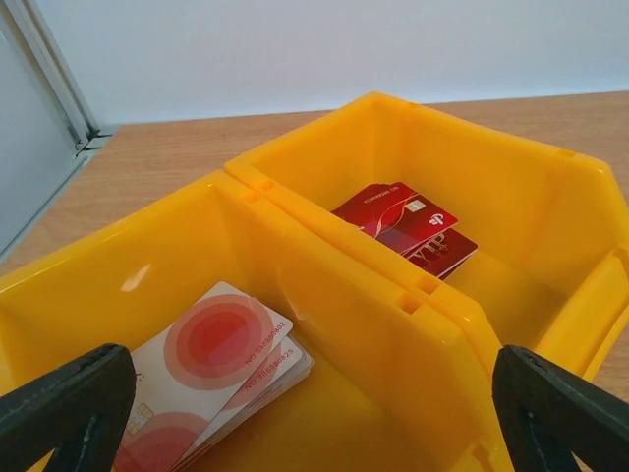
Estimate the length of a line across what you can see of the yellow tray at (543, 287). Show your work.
Actual span ~ 17.8 cm
Edges: (340, 109), (621, 327)
Span in the image = sqrt((621 - 340)**2 + (327 - 109)**2) = 356 px
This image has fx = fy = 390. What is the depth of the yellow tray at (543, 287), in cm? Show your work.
Depth = focal length * actual span / span in the image = 390 * 17.8 / 356 = 19.5 cm
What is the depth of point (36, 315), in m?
0.156
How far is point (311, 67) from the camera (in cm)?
41.4
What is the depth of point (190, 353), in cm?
18.1
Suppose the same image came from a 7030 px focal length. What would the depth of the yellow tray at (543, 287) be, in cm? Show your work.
Depth = focal length * actual span / span in the image = 7030 * 17.8 / 356 = 351.5 cm
